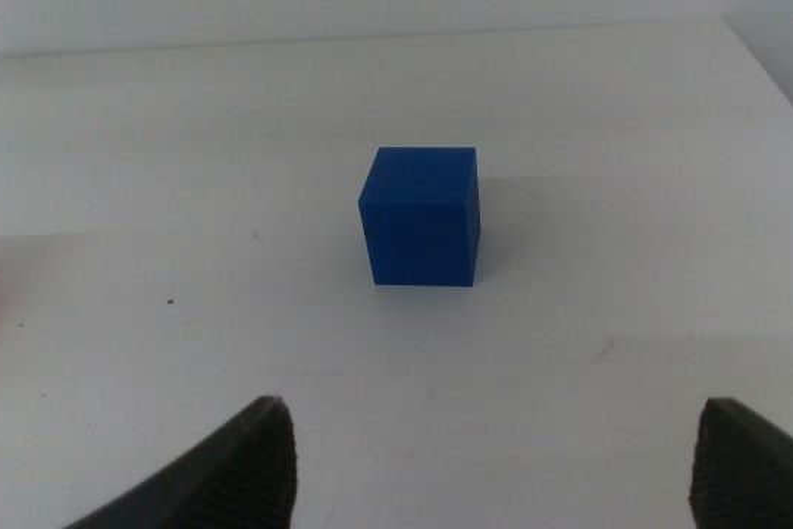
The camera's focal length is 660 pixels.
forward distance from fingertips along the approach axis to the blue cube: 196 mm
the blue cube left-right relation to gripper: left
